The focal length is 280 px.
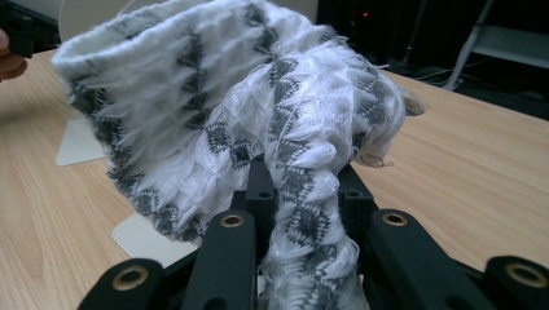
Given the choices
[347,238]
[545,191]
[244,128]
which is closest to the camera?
[347,238]

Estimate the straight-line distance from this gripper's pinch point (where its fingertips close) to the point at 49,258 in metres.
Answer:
0.202

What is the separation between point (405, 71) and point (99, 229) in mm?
1989

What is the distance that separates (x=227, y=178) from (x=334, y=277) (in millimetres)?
49

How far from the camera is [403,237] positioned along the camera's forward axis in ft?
0.209

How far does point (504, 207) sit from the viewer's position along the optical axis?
23.8cm

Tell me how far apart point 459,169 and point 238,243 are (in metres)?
0.282

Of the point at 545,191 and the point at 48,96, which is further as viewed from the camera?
the point at 48,96

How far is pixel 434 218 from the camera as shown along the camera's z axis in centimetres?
22.9

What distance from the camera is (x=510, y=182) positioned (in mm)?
259

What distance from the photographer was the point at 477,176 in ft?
0.872

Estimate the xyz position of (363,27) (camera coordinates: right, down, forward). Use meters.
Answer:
(0.591, -0.845, 1.838)

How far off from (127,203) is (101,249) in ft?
0.144

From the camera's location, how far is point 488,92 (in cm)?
166.0

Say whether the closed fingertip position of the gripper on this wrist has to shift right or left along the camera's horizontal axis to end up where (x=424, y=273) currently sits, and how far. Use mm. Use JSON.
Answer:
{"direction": "right", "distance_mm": 20}

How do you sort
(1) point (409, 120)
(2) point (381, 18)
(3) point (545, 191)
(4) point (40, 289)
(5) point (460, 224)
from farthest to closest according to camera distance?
1. (2) point (381, 18)
2. (1) point (409, 120)
3. (3) point (545, 191)
4. (5) point (460, 224)
5. (4) point (40, 289)

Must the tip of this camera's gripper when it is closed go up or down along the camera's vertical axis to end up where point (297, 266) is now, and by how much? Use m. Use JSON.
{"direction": "down", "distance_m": 0.020}

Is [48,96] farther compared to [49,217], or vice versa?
[48,96]

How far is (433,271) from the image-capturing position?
0.176 ft

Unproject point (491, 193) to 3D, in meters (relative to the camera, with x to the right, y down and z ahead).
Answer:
(0.195, 0.033, 0.249)

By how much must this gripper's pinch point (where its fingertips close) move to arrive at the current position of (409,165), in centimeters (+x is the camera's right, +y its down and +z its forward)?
(12.5, 0.2, 16.3)

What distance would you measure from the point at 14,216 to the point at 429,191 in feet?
1.157

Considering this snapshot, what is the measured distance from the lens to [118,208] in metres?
0.235

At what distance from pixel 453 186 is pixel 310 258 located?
24.2 centimetres

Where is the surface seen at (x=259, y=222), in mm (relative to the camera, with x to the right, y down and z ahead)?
(-4, 18, 77)

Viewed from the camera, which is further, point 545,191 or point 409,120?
point 409,120

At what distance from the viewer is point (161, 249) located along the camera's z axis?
20.6 cm
